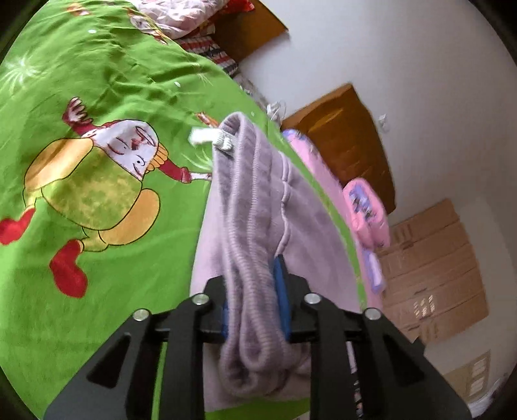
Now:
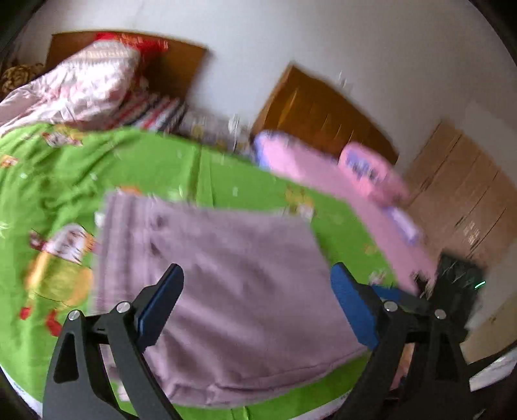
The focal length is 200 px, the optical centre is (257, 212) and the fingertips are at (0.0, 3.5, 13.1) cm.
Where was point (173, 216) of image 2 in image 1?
[302, 181]
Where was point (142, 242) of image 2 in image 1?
[281, 194]
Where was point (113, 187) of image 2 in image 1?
[197, 108]
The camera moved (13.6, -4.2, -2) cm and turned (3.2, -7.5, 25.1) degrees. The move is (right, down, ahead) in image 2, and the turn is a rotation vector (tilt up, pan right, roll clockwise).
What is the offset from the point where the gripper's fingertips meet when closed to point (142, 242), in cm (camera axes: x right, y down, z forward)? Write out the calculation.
Match in image 1: (281, 194)
Lens distortion: too large to triangulate
Depth by eye ≈ 16.4 cm
Right of the camera ≈ -10.8 cm
Down from the camera ≈ 2.9 cm
Offset = (right, down, depth) - fingertips = (-10.8, 2.9, 16.4) - (0.0, 3.5, 13.1) = (-10.8, -0.6, 3.3) cm
Would the fingertips close on that exact spot? no
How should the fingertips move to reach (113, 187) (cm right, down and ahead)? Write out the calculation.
Match in image 1: (197, 108)
Lens distortion: too large to triangulate
Depth by eye ≈ 24.9 cm
Right of the camera ≈ -22.1 cm
Down from the camera ≈ -3.8 cm
Offset = (right, down, depth) - fingertips = (-22.1, -3.8, 24.9) - (0.0, 3.5, 13.1) = (-22.1, -7.3, 11.8) cm
Would the fingertips close on that exact spot? no
